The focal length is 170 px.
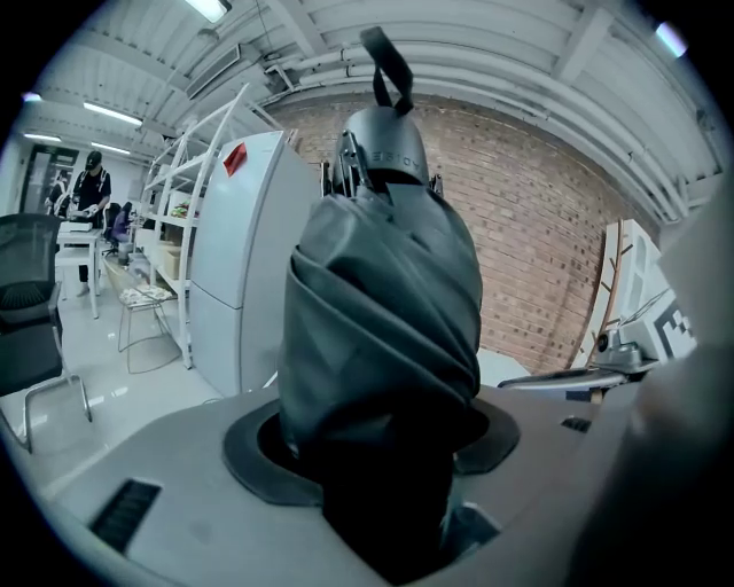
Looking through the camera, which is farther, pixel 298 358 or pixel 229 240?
pixel 229 240

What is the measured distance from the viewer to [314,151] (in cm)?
115.9

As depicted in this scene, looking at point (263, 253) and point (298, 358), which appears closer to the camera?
point (298, 358)

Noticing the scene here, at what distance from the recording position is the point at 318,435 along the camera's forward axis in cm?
5.5

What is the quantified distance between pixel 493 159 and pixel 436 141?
0.417m

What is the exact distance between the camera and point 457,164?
925 millimetres

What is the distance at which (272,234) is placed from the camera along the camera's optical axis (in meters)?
0.781

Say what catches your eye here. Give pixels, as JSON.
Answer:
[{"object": "folded dark grey umbrella", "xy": [384, 310]}]

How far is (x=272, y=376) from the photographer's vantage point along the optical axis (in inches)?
43.96

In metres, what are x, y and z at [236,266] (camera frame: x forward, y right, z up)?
(0.662, -0.597, 0.119)

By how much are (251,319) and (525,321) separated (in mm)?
1656

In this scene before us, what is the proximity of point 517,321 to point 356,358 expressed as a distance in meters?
1.311

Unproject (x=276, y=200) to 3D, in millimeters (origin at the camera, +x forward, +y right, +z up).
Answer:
(722, -450, 451)

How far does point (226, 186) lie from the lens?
25.10 inches

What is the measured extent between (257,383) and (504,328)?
5.443ft

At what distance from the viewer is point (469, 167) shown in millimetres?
907

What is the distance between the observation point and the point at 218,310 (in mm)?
716

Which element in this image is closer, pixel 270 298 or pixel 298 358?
pixel 298 358
